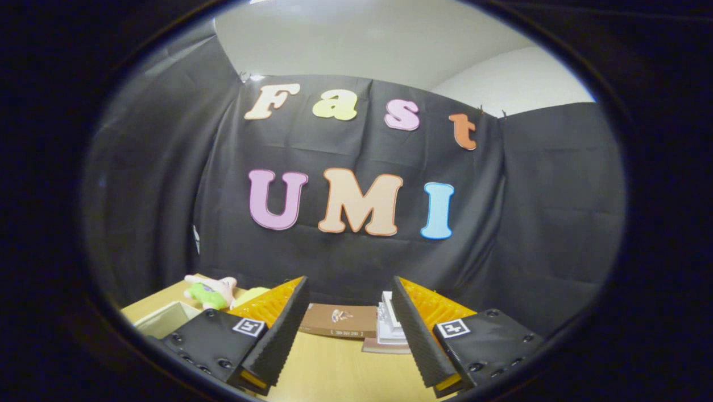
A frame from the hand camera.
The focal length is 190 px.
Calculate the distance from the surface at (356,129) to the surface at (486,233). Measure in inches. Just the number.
37.4

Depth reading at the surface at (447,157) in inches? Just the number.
34.6

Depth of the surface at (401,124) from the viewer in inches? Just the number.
34.4

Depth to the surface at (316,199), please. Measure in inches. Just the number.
31.9

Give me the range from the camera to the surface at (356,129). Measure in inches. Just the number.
33.3

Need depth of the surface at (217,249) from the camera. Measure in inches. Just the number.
29.4

